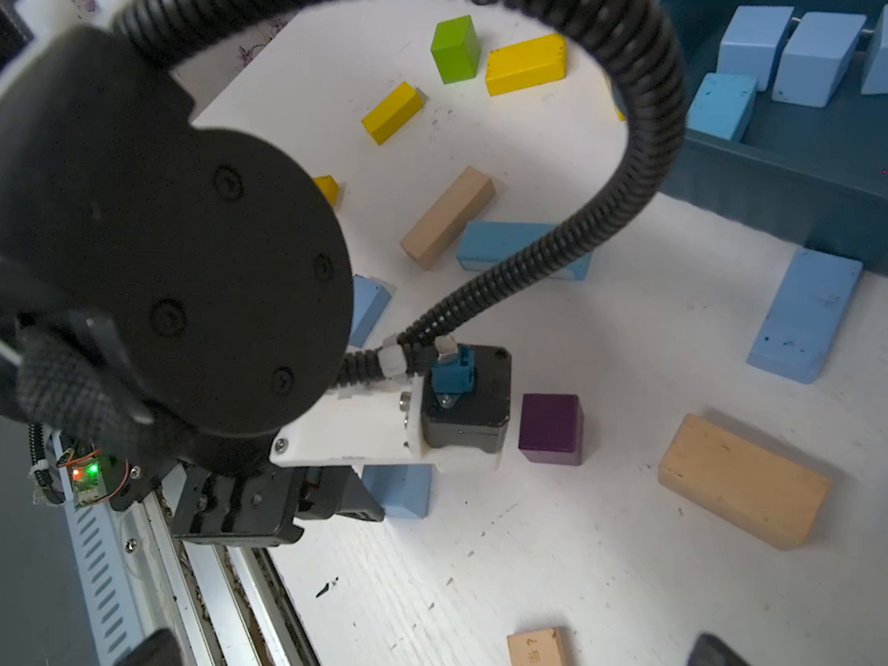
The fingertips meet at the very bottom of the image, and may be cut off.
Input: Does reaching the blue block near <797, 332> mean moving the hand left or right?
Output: right
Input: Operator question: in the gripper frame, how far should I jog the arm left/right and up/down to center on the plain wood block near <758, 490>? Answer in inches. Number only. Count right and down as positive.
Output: [5.4, 1.6]
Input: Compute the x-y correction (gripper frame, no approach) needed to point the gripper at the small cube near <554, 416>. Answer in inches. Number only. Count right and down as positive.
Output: [2.4, 1.4]
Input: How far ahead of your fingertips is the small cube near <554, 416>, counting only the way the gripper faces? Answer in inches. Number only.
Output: 6.1
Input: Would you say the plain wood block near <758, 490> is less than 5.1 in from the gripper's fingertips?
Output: no
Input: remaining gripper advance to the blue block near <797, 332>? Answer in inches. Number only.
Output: 6.4
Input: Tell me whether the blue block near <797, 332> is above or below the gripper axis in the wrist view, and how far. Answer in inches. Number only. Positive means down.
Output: -0.2
